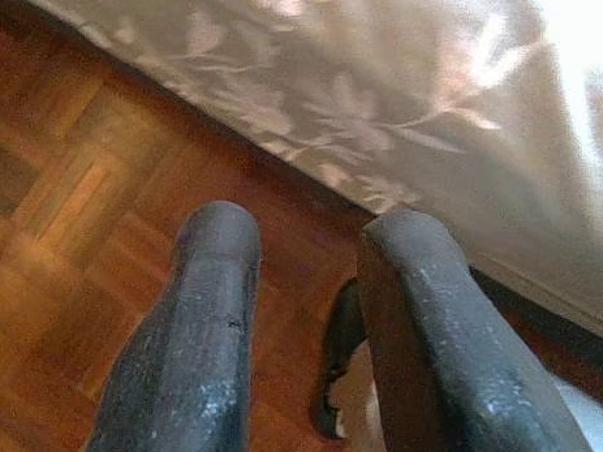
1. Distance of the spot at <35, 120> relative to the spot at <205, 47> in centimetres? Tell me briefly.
~45.5 centimetres
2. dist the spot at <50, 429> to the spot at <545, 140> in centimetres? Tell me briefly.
Close to 69.1 centimetres.
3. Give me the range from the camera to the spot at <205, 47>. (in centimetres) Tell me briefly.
About 35.6 centimetres from the camera.
